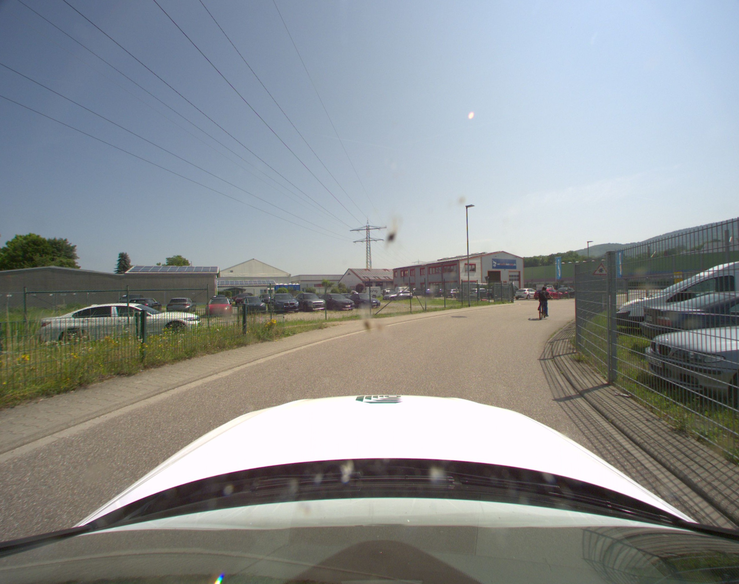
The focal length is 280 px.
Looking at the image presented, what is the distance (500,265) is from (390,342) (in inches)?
2207

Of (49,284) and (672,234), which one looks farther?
(49,284)

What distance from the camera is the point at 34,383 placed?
389cm

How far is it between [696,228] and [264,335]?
856cm

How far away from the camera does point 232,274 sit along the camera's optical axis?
75063 millimetres

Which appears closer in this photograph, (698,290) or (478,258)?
(698,290)

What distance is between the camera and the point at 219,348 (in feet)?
21.9

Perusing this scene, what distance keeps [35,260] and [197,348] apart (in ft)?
231

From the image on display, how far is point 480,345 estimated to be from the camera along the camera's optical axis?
7551 millimetres

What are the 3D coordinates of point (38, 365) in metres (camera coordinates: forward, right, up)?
(3.91, -4.75, -1.04)

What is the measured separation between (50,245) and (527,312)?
301 feet

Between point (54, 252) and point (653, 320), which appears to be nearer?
point (653, 320)

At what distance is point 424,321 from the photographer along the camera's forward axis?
12.6 m

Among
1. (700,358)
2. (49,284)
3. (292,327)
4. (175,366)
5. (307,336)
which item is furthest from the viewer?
(49,284)

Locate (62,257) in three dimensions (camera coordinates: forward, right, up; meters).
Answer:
(61.46, -69.45, 7.30)

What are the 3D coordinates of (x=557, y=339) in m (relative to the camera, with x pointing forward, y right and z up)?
(8.28, 5.47, -1.45)

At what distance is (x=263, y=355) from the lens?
20.6 feet

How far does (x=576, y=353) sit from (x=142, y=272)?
46721mm

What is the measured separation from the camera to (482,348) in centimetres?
715

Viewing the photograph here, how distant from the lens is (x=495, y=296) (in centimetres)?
2612

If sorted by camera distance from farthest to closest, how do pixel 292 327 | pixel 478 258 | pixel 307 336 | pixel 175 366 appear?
pixel 478 258 → pixel 292 327 → pixel 307 336 → pixel 175 366

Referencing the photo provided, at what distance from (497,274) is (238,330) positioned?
68.6m

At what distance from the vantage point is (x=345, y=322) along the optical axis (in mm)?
12294
